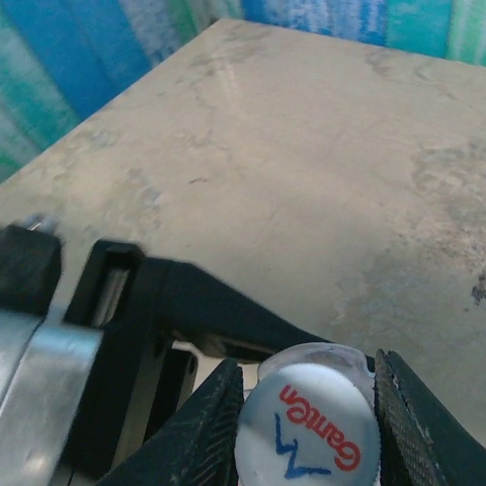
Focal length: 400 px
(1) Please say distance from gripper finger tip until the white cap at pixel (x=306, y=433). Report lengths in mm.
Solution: About 16 millimeters
